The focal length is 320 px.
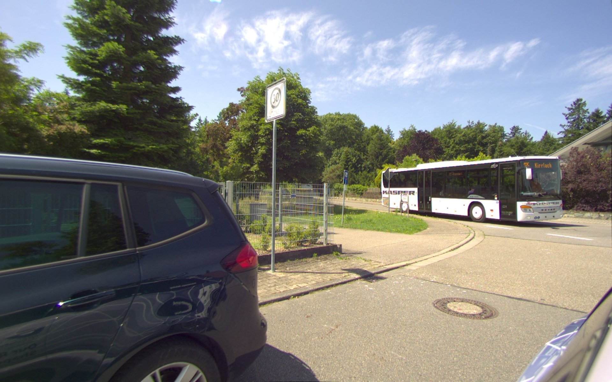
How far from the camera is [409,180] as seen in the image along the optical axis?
81.2 feet

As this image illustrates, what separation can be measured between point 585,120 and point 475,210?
83443mm

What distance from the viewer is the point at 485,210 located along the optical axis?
15.6 metres

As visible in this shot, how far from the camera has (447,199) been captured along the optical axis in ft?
59.5

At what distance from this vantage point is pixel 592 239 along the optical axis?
387 inches

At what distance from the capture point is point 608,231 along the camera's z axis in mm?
11884

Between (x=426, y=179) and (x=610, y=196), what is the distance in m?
10.4

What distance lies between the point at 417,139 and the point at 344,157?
45.7ft

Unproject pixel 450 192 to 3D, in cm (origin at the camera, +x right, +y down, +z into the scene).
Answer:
(882, 27, 1872)

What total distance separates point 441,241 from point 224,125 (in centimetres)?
2481

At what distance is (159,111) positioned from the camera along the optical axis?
12238mm

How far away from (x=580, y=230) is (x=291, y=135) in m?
14.9

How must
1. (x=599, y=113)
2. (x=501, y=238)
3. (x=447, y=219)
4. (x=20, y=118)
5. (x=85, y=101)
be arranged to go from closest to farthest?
(x=20, y=118), (x=501, y=238), (x=85, y=101), (x=447, y=219), (x=599, y=113)

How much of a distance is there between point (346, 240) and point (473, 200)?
10040mm

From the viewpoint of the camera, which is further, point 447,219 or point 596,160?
point 596,160

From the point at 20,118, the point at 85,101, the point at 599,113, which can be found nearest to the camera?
the point at 20,118

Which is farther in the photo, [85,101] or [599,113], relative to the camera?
[599,113]

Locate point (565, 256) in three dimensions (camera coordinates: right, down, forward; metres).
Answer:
(6.15, 1.55, 7.37)

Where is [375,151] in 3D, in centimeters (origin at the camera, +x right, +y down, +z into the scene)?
(1676, -786, 7219)

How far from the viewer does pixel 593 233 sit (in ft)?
36.7

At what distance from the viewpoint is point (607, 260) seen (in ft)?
22.5

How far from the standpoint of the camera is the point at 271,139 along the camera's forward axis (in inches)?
788

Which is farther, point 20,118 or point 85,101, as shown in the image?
point 85,101
